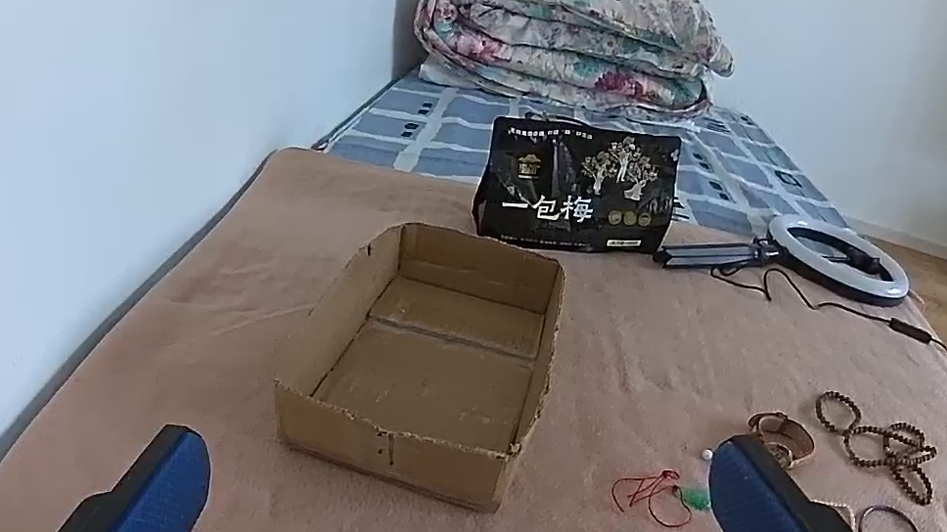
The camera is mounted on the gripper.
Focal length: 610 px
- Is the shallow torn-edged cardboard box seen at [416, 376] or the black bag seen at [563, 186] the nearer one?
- the shallow torn-edged cardboard box
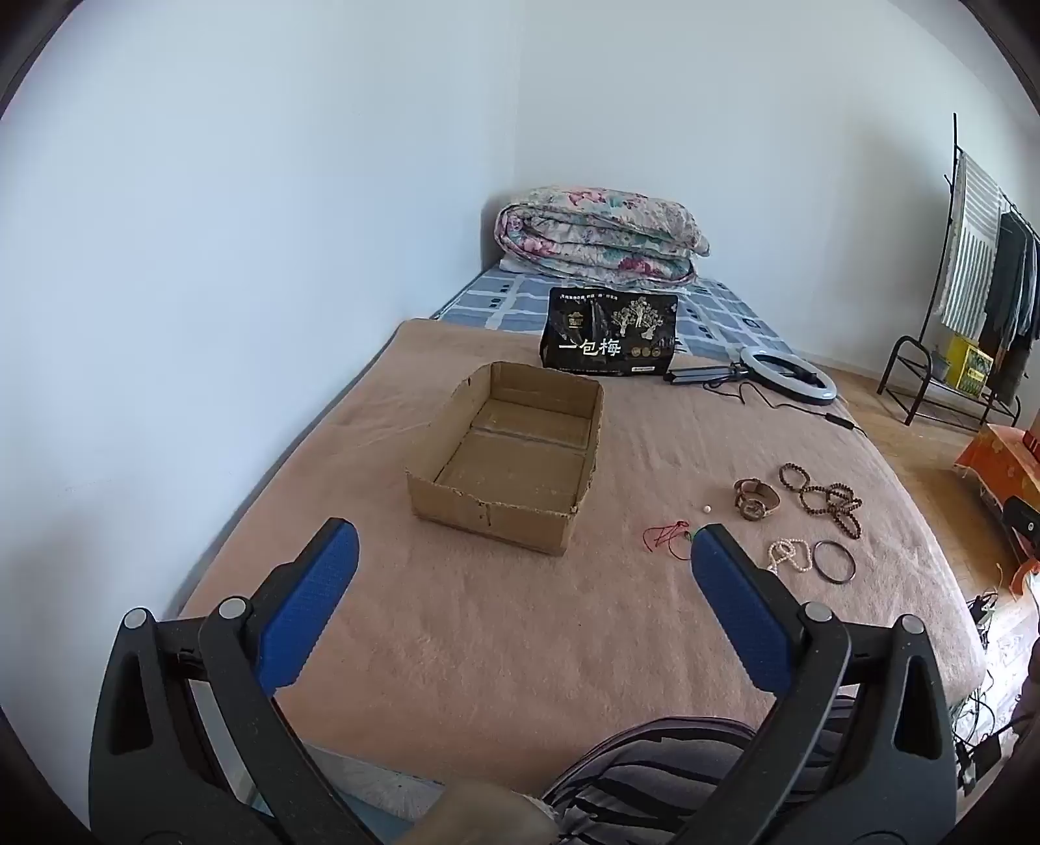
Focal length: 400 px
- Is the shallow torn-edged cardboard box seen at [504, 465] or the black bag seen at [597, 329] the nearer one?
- the shallow torn-edged cardboard box
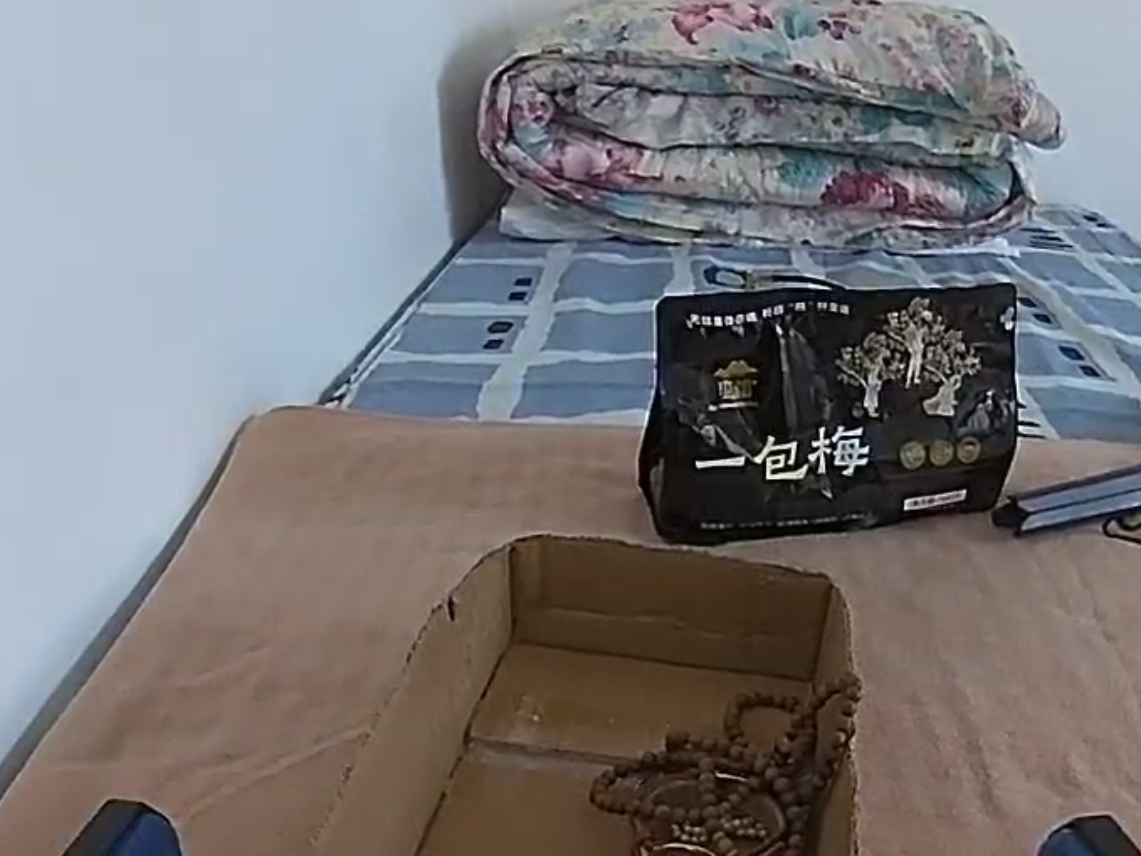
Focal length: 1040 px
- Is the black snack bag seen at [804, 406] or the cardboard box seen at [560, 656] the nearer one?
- the cardboard box
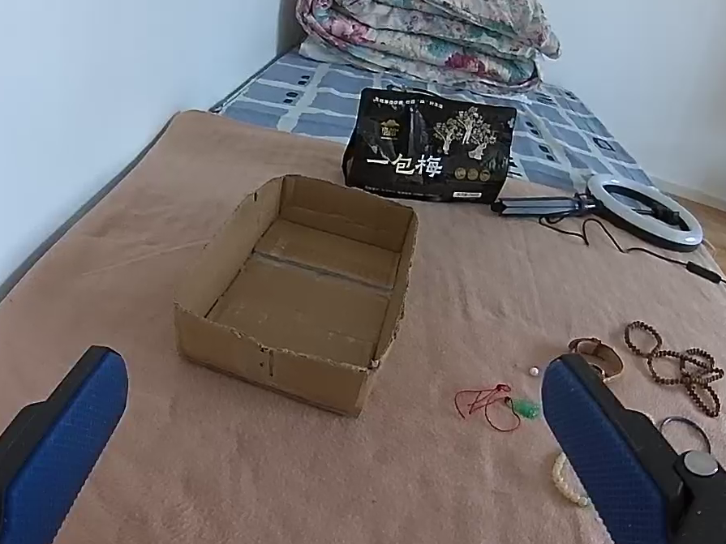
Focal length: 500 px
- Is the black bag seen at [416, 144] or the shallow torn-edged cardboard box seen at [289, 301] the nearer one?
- the shallow torn-edged cardboard box
